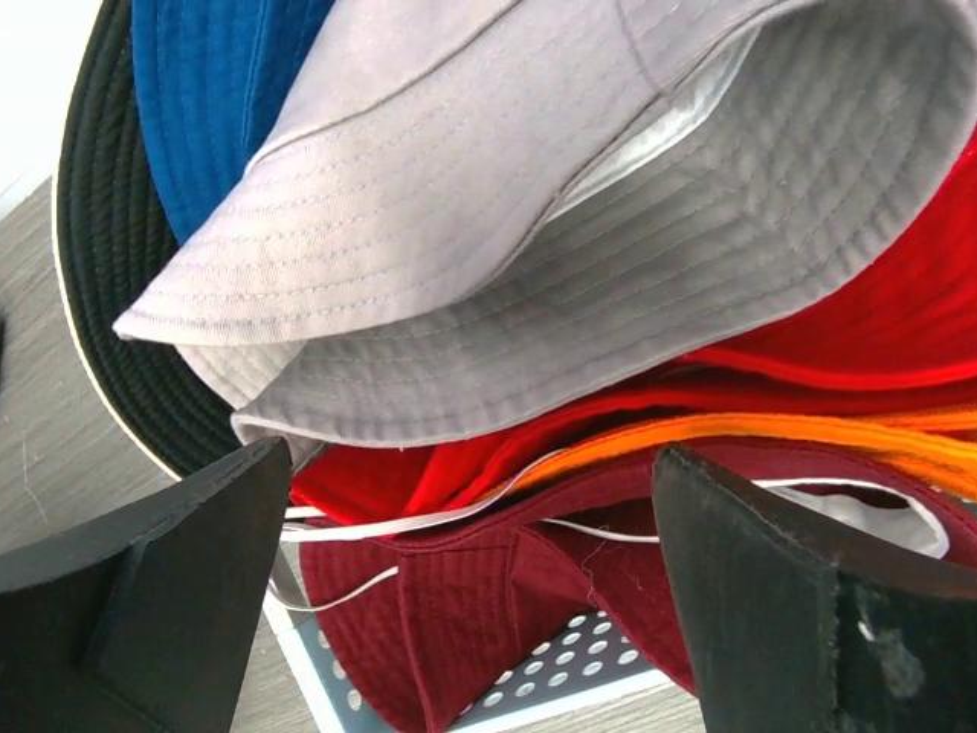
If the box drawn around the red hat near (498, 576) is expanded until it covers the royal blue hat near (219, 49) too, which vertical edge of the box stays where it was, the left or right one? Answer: right
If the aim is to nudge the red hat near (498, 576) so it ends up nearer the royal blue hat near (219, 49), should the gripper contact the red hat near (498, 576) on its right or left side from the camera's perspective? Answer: right
